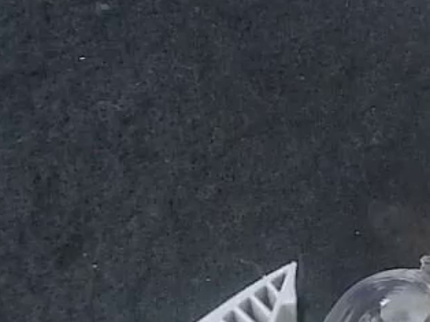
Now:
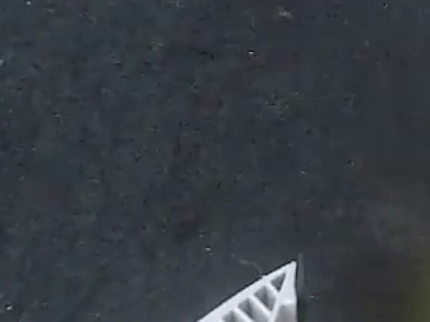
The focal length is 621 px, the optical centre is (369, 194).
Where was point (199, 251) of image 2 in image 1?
[85, 272]
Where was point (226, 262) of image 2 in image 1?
[115, 274]
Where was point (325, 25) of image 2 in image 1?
[149, 4]
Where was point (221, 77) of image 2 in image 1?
[59, 92]
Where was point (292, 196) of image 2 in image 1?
[162, 188]
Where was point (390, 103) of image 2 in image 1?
[237, 61]
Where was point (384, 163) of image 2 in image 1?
[246, 125]
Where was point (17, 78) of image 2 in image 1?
out of view
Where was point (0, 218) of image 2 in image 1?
out of view
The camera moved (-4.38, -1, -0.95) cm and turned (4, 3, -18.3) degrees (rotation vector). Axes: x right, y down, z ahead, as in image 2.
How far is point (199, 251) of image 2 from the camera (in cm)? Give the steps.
Match in image 1: (85, 272)
Lens distortion: small
Corrected for the turn = (85, 272) rotated by (-4, -3, 18.3) degrees = (26, 216)
Disparity in x = 26 - 199 = -173 px
Pixels from centre = 26 - 369 = -343 px
Depth = (focal length * move right - pixels from centre * move ahead) / disparity = (621 * (-4.38) - (-343) * (-0.95)) / (-173) = (-2719.98 - 325.85) / (-173) = -3045.83 / (-173) = 17.6 cm
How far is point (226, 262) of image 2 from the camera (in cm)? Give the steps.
Match in image 1: (115, 274)
Lens distortion: small
Corrected for the turn = (115, 274) rotated by (-4, -3, 18.3) degrees = (55, 228)
Disparity in x = 55 - 226 = -171 px
Pixels from centre = 55 - 369 = -314 px
Depth = (focal length * move right - pixels from centre * move ahead) / disparity = (621 * (-4.38) - (-314) * (-0.95)) / (-171) = (-2719.98 - 298.3) / (-171) = -3018.28 / (-171) = 17.7 cm
